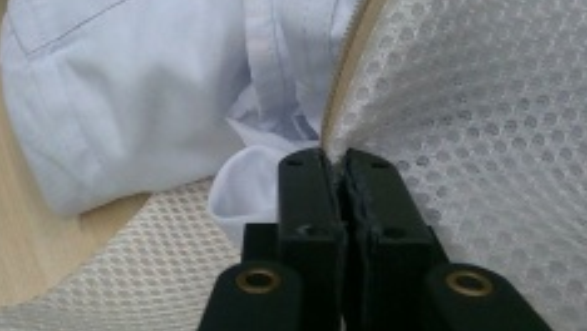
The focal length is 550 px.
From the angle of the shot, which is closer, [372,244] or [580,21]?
[372,244]

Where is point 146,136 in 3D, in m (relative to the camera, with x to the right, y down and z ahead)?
(-0.047, -0.009, 0.172)

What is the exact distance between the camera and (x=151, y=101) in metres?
0.17

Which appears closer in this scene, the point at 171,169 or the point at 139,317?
the point at 139,317

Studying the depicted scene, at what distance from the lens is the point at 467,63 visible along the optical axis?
0.11 meters

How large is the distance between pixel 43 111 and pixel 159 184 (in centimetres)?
4.3

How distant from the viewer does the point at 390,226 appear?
0.248 ft

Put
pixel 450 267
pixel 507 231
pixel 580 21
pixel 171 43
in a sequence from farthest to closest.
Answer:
pixel 171 43
pixel 580 21
pixel 507 231
pixel 450 267

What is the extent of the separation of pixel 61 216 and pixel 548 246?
155mm

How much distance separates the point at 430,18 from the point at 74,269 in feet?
0.46

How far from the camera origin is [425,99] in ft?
0.35

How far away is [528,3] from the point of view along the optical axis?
4.64 inches

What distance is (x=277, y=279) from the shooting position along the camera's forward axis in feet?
0.23

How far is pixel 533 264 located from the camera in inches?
3.91

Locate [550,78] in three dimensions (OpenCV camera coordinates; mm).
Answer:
(57, -19, 123)

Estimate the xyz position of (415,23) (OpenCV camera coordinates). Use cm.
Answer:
(2.2, -2.5, 9.8)

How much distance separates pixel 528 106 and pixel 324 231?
0.07m

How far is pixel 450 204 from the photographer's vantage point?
105 mm

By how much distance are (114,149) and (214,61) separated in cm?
4.4

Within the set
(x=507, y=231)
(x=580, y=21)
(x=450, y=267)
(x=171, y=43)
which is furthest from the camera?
(x=171, y=43)

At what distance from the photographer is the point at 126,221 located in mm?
185

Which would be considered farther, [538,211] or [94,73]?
[94,73]
